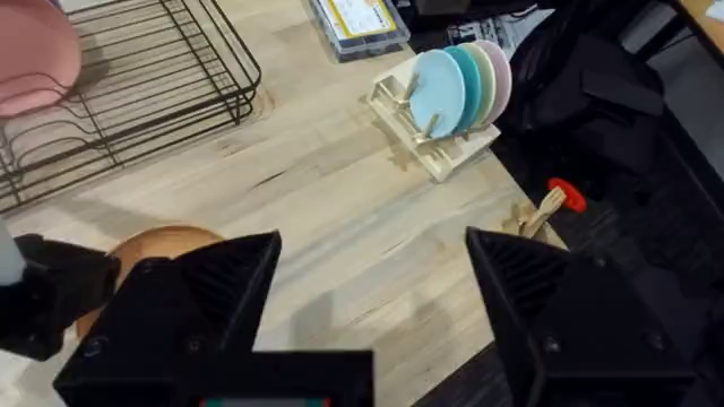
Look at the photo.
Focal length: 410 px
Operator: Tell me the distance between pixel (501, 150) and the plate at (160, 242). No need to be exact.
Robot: 1.5 m
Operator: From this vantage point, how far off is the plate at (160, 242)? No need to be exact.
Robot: 0.4 m
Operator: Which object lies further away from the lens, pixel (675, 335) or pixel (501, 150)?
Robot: pixel (501, 150)
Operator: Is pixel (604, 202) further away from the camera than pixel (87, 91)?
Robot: yes
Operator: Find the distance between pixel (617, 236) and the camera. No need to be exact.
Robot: 1.7 m
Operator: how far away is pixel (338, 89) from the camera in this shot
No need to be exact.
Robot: 0.7 m
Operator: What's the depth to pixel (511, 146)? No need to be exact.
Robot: 1.7 m
